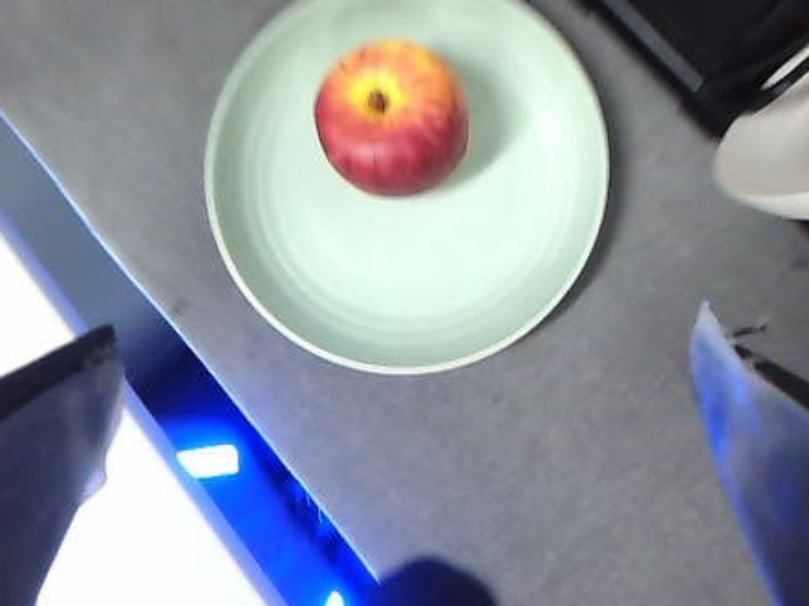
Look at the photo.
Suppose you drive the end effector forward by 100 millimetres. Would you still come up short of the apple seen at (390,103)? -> Yes
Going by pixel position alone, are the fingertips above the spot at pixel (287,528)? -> Yes
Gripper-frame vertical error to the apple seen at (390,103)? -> 24 millimetres down
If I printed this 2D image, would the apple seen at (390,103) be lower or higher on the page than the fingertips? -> Higher
